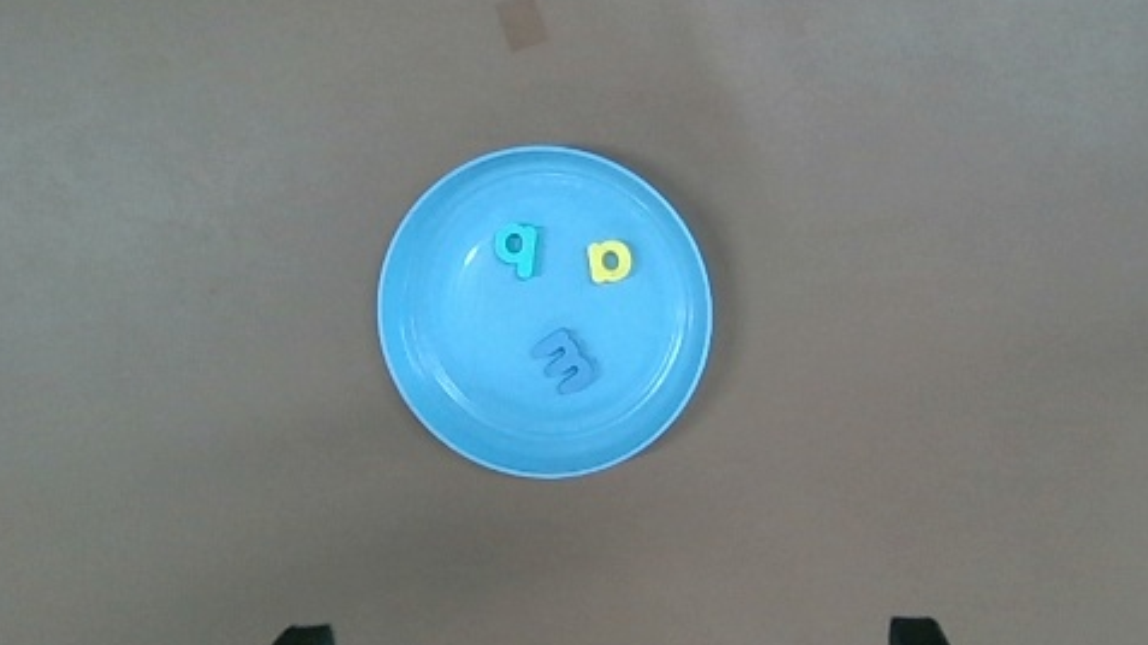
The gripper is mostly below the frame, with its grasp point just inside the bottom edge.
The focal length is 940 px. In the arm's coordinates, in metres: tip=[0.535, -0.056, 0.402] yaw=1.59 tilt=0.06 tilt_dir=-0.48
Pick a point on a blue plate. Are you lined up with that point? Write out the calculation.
Blue plate: at (448, 379)
Where the gripper would land: (677, 300)
Gap right in the image ≈ -0.141 m
Gap up in the image ≈ -0.047 m
Image right, in the arm's axes = (cos(yaw), sin(yaw)) = (cos(1.59), sin(1.59)) = (-0.019, 1.000)
Image up, in the arm's axes = (-sin(yaw), cos(yaw)) = (-1.000, -0.019)
Move = gap right × image right + gap up × image up = -0.141 × (-0.019, 1.000) + (-0.047) × (-1.000, -0.019) = (0.050, -0.140) m
Goal = tip + move = (0.535, -0.056) + (0.050, -0.140) = (0.585, -0.196) m
Distance to move = √(0.050² + (-0.140)²) = 0.149 m
Lined up (within 0.02 m)? 0.149 ≥ 0.02, so no
